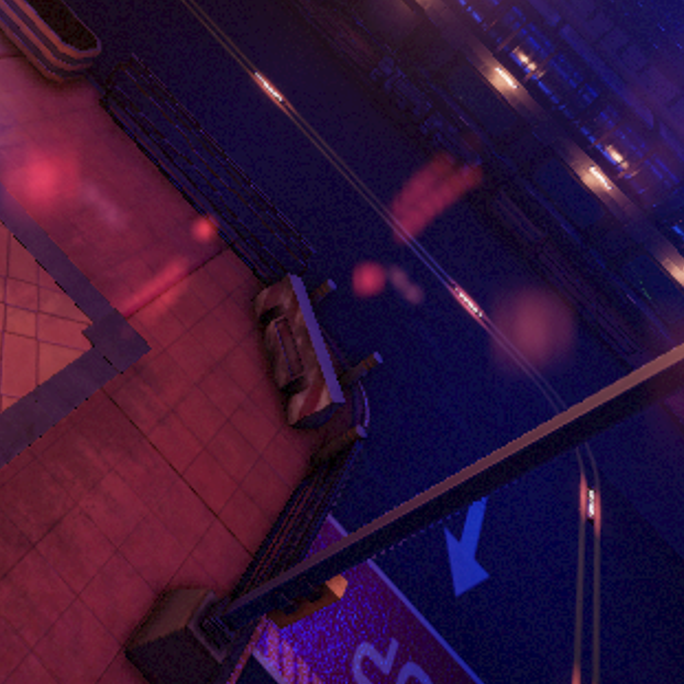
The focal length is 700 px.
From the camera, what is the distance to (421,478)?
1352 centimetres

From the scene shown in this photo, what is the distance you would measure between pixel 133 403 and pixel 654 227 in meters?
23.2

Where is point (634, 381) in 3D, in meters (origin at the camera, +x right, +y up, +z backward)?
(1.91, -0.22, -4.97)

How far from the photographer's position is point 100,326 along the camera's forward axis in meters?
9.60

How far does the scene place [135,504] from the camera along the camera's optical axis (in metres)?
8.63

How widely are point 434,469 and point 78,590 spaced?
781cm

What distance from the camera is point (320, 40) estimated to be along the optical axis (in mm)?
23756

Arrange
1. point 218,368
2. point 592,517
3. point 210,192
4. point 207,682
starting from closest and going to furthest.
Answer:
1. point 207,682
2. point 218,368
3. point 210,192
4. point 592,517

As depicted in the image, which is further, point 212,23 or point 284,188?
point 212,23

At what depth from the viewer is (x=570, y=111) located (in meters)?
26.2

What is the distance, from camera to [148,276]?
35.7ft

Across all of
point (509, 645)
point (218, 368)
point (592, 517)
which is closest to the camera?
point (218, 368)

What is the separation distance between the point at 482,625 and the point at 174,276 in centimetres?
762

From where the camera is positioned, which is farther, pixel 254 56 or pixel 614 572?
pixel 254 56

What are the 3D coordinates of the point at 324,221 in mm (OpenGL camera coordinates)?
(-475, 2932, -16478)

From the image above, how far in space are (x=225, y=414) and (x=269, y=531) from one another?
1.75 meters

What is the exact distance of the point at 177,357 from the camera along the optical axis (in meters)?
10.4

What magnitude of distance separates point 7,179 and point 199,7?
1105 centimetres

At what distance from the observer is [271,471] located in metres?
10.6

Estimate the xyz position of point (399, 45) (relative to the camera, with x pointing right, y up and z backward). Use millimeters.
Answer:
(2220, 11930, -27129)

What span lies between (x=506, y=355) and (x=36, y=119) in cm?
1325

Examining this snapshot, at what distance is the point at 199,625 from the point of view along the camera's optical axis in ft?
24.6

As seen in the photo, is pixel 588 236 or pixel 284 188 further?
pixel 588 236
